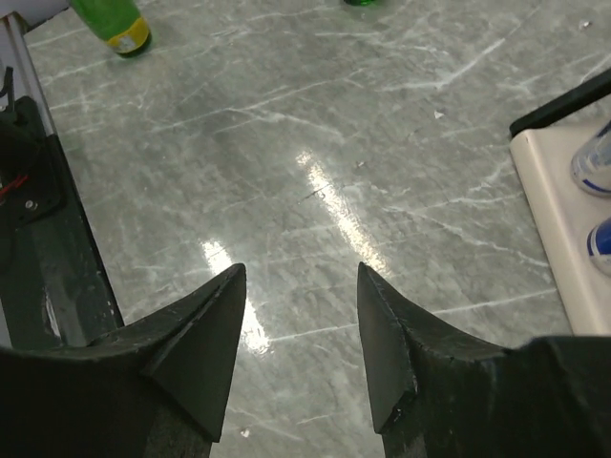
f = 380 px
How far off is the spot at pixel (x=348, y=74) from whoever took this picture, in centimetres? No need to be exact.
46
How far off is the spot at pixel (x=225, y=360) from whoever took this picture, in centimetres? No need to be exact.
12
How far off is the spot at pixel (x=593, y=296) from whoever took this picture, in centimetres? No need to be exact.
31
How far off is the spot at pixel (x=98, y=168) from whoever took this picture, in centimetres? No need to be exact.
48
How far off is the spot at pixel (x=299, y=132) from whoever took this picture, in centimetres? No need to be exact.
44
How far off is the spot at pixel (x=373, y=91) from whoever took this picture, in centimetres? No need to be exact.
44
